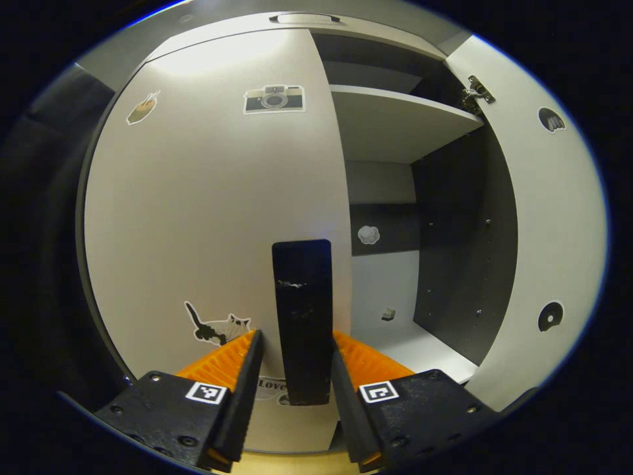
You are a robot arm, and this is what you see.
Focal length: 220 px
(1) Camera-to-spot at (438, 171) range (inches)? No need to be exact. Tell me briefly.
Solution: Around 13 in.
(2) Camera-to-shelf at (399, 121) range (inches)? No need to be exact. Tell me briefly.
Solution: Around 10 in.
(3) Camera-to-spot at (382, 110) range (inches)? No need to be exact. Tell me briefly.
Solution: Around 9 in.
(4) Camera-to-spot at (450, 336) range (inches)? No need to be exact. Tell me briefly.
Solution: Around 12 in.
